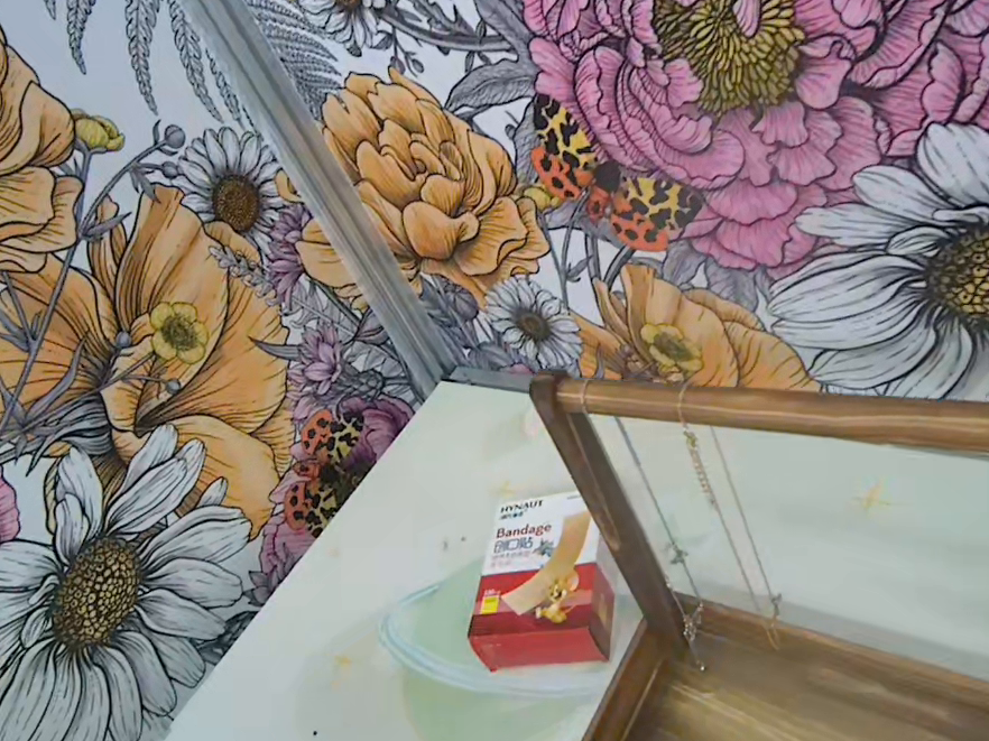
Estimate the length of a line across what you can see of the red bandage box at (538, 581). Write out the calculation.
Actual span ≈ 12.9 cm
Edge pixels: (531, 498), (545, 664)
Apparent span = √((545 − 531)² + (664 − 498)²) = 167 px
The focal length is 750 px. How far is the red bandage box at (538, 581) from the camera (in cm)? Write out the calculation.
Depth = focal length × actual span ÷ apparent span = 750 × 12.9 ÷ 167 = 57.9 cm
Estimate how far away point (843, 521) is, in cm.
55.7
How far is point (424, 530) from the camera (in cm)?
76.4
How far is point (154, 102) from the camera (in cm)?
72.6
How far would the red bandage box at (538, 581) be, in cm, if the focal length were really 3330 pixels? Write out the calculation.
Depth = focal length × actual span ÷ apparent span = 3330 × 12.9 ÷ 167 = 257.2 cm
